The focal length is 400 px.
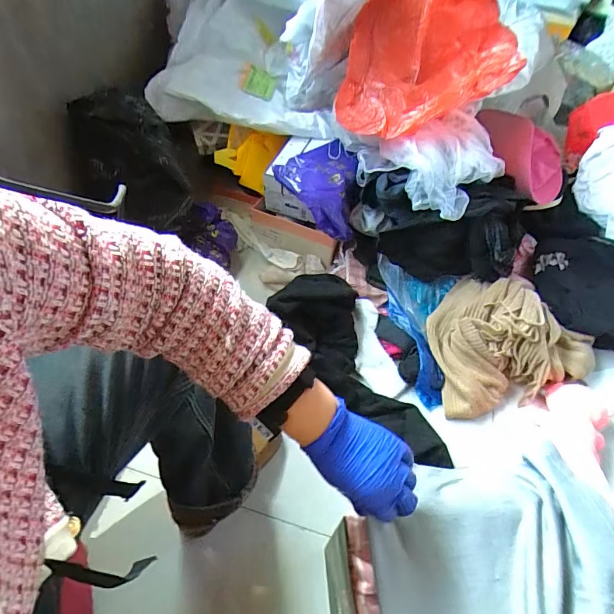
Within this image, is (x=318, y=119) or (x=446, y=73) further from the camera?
(x=318, y=119)

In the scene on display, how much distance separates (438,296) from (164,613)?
2.919 ft

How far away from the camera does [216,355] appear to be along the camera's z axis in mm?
356

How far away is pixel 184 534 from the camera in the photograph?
74.3 cm

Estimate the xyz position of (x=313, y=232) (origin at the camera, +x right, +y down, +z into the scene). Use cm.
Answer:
(1.7, -20.5, 110.5)

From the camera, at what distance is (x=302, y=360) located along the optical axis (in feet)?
1.268

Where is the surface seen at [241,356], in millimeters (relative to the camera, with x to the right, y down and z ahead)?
(-58, 44, 360)

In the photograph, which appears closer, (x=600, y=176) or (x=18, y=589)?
(x=18, y=589)

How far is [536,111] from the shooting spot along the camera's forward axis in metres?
1.333

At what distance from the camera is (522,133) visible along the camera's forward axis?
1.013 meters

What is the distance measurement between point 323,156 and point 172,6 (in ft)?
2.362

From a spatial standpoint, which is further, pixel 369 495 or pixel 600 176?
pixel 600 176

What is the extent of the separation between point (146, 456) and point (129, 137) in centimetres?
71.6

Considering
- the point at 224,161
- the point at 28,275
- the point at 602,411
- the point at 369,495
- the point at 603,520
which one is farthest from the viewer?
the point at 224,161

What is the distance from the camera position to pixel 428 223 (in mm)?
918

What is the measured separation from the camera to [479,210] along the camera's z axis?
0.873 meters

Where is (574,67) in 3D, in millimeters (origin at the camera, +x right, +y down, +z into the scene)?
(1003, -898, 1506)

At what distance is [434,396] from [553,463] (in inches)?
15.92

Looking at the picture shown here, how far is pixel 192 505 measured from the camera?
0.662 metres

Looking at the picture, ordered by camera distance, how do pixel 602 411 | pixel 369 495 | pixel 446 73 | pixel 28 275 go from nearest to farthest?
pixel 28 275 → pixel 369 495 → pixel 602 411 → pixel 446 73

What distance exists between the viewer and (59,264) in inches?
9.82

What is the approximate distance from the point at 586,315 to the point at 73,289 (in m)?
1.041

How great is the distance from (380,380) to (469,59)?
29.39 inches
